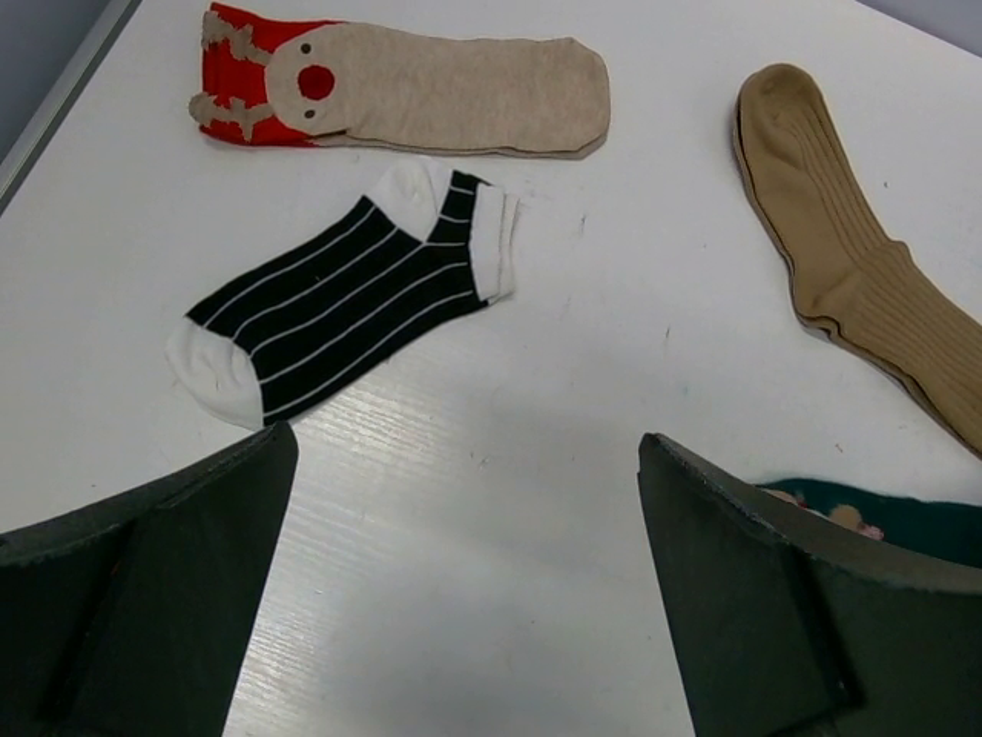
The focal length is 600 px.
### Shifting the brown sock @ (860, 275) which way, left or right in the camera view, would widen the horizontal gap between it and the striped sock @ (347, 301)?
right

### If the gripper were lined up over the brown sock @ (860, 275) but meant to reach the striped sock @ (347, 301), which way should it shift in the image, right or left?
left

